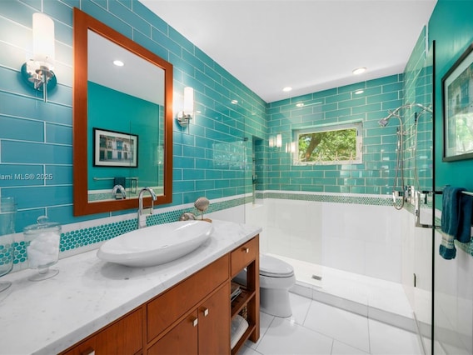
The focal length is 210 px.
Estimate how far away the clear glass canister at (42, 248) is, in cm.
86.4
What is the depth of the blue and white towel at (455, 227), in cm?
104.2
